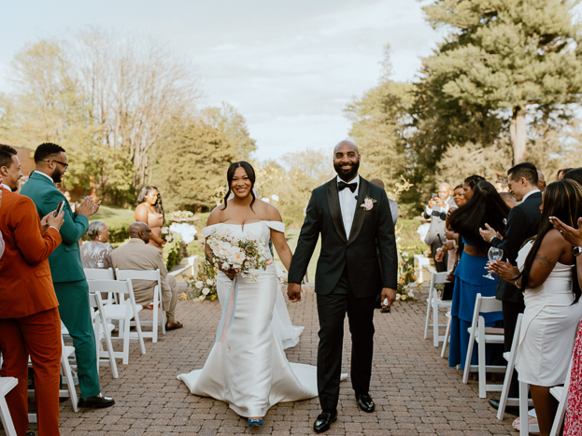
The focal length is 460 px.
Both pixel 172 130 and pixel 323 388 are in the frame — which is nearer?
pixel 323 388

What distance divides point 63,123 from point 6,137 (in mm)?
3783

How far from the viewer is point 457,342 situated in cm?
529

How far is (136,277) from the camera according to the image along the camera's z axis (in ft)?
20.5

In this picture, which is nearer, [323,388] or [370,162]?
[323,388]

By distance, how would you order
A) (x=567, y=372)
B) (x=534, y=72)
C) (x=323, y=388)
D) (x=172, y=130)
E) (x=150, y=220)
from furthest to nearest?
(x=172, y=130) > (x=534, y=72) > (x=150, y=220) > (x=323, y=388) > (x=567, y=372)

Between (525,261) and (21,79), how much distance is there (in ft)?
108

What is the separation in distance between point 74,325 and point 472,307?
3.99 meters

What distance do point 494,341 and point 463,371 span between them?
768 millimetres

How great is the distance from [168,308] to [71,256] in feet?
10.1

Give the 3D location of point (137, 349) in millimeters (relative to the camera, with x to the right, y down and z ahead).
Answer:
(-2067, 1777, 6187)

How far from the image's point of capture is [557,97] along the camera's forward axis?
22333 millimetres

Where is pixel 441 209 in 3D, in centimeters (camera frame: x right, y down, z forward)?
(306, -17, 928)

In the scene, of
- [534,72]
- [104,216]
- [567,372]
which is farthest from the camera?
[104,216]

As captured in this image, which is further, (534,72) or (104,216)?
(104,216)

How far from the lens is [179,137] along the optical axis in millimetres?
32449

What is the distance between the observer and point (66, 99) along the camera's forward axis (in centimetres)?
2953

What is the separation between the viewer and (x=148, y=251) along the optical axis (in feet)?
21.9

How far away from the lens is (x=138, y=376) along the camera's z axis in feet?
16.9

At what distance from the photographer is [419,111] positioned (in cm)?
3134

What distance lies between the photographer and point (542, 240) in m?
3.29

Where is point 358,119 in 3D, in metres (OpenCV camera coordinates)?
(7.11, -10.46, 48.22)

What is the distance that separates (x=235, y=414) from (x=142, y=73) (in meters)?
35.2
